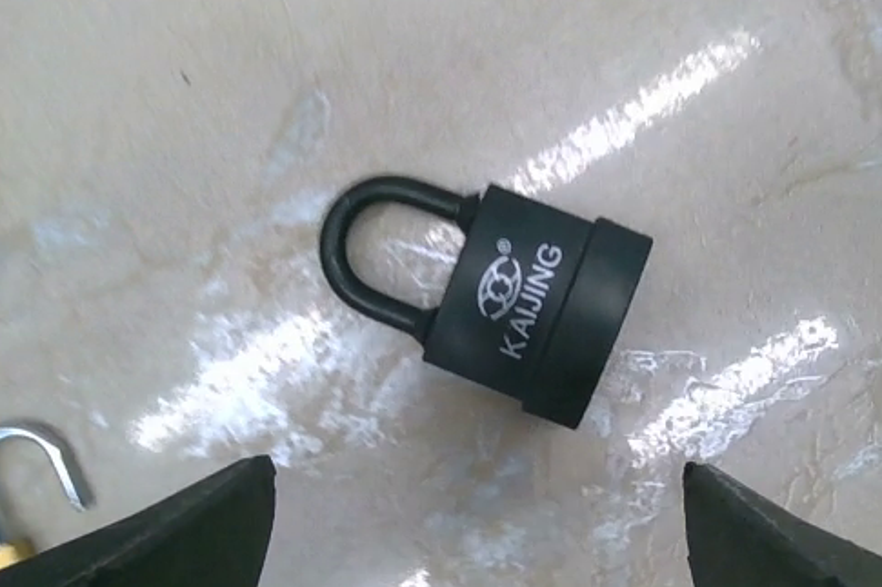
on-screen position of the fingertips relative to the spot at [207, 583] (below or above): Above
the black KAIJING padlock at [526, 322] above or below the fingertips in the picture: Above
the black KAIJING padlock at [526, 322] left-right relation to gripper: Right
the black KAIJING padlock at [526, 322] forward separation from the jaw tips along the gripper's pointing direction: 2 inches
